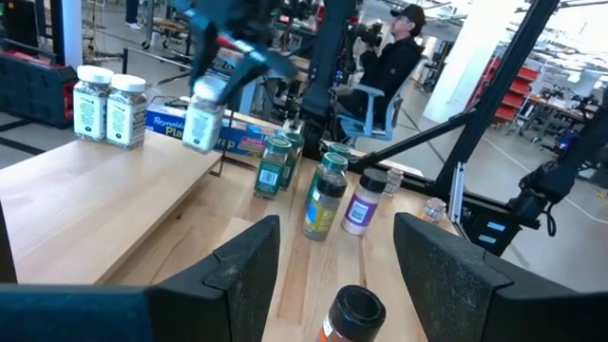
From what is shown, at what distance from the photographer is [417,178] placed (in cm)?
81.9

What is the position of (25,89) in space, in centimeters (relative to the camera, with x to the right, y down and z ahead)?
(-179.0, -53.5, 194.1)

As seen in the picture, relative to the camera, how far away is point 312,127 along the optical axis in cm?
76.1

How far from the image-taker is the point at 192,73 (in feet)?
1.342

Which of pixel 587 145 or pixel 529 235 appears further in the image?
pixel 529 235

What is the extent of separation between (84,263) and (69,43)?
262.6 cm

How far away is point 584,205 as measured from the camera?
3843 mm

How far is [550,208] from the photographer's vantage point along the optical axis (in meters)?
0.781

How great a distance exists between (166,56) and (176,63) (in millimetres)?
173

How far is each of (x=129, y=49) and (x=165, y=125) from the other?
4309 mm

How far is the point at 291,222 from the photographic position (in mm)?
517

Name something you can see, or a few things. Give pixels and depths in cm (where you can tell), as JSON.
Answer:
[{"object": "black-lidded jar", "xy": [351, 312], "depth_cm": 25.4}, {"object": "clear spice jar", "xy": [201, 114]}]

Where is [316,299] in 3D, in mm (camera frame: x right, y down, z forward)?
(14, 159, 387)

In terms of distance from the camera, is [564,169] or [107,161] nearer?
[107,161]

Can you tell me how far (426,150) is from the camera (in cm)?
364.1

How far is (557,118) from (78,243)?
553.4 cm

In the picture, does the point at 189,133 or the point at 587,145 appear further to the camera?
the point at 587,145

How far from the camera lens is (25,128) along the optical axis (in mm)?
1953
